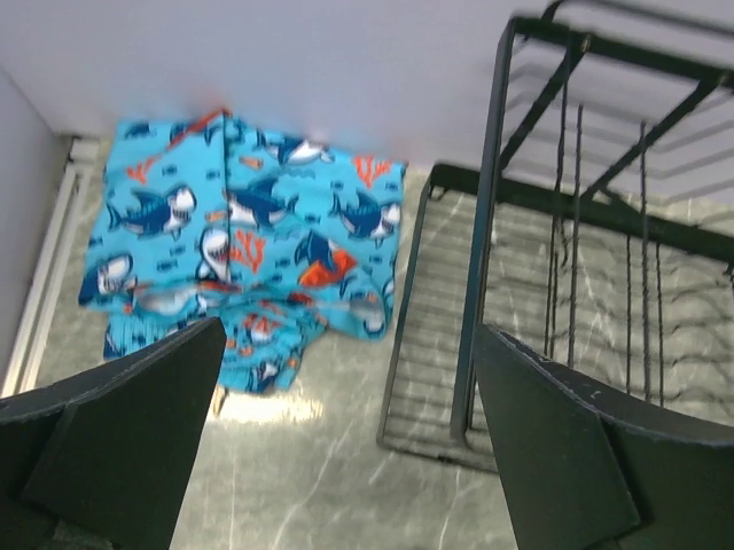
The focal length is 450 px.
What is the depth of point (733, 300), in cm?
52.2
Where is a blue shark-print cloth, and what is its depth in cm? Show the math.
Position in the image: (231, 220)
Edge pixels: (98, 219), (393, 289)
Size in the image = sqrt((393 - 98)**2 + (289 - 219)**2) = 303 px
Actual size ~ 29.1 cm
Distance from the camera = focal length * actual size / size in the image = 450 * 29.1 / 303 = 43.2 cm
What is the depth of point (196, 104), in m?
0.45
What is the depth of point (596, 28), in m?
0.30
